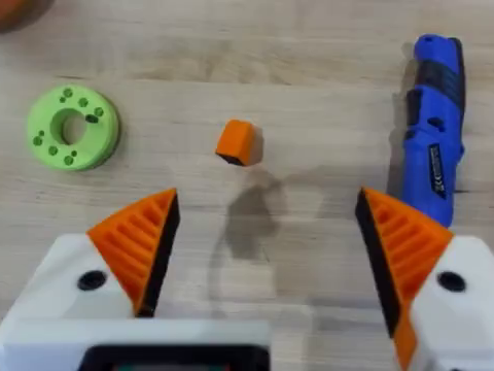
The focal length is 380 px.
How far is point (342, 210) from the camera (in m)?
0.386
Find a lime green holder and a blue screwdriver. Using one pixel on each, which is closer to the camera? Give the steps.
Lime green holder: at (73, 126), depth ≈ 39.9 cm
Blue screwdriver: at (432, 169), depth ≈ 34.2 cm
Compare the depths: 34.2 < 39.9
Answer: blue screwdriver
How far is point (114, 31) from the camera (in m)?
0.406
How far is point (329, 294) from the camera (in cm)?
38.2
